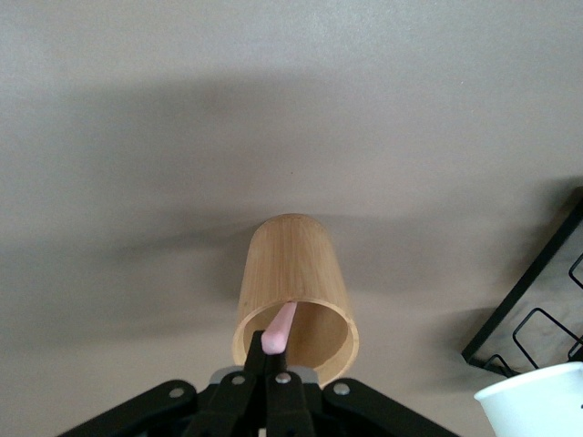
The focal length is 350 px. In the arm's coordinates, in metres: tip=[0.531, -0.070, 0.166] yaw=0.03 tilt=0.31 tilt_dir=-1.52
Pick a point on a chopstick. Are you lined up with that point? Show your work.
Chopstick: pixel (279, 329)
Spot straight below the gripper: (272, 308)
Gap right in the image ≈ 0.004 m
Gap up in the image ≈ 0.012 m (as if seen from straight overhead; perspective puts the point's pixel below the landing spot)
Image right, in the arm's axes = (cos(yaw), sin(yaw)) = (cos(0.03), sin(0.03)) = (1.000, 0.030)
Image up, in the arm's axes = (-sin(yaw), cos(yaw)) = (-0.030, 1.000)
Move = gap right × image right + gap up × image up = 0.004 × (1.000, 0.030) + 0.012 × (-0.030, 1.000) = (0.004, 0.012) m
New position = tip + move = (0.531, -0.070) + (0.004, 0.012) = (0.535, -0.058) m
Distance to move = √(0.004² + 0.012²) = 0.013 m
Lined up (within 0.02 m)? 0.013 < 0.02, so yes
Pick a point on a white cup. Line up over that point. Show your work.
White cup: pixel (537, 404)
Spot straight below the gripper: (272, 308)
Gap right in the image ≈ 0.202 m
Gap up in the image ≈ -0.126 m
Image right, in the arm's axes = (cos(yaw), sin(yaw)) = (cos(0.03), sin(0.03)) = (1.000, 0.030)
Image up, in the arm's axes = (-sin(yaw), cos(yaw)) = (-0.030, 1.000)
Move = gap right × image right + gap up × image up = 0.202 × (1.000, 0.030) + (-0.126) × (-0.030, 1.000) = (0.206, -0.120) m
New position = tip + move = (0.531, -0.070) + (0.206, -0.120) = (0.737, -0.190) m
Distance to move = √(0.206² + (-0.120)²) = 0.238 m
Lined up before the move (within 0.02 m)? 0.238 ≥ 0.02, so no
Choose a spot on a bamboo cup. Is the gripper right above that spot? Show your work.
Bamboo cup: pixel (293, 287)
Spot straight below the gripper: (272, 308)
Gap right in the image ≈ 0.012 m
Gap up in the image ≈ -0.007 m (as if seen from straight overhead; perspective puts the point's pixel above the landing spot)
Image right, in the arm's axes = (cos(yaw), sin(yaw)) = (cos(0.03), sin(0.03)) = (1.000, 0.030)
Image up, in the arm's axes = (-sin(yaw), cos(yaw)) = (-0.030, 1.000)
Move = gap right × image right + gap up × image up = 0.012 × (1.000, 0.030) + (-0.007) × (-0.030, 1.000) = (0.012, -0.007) m
New position = tip + move = (0.531, -0.070) + (0.012, -0.007) = (0.543, -0.077) m
Distance to move = √(0.012² + (-0.007)²) = 0.014 m
Lined up (within 0.02 m)? 0.014 < 0.02, so yes
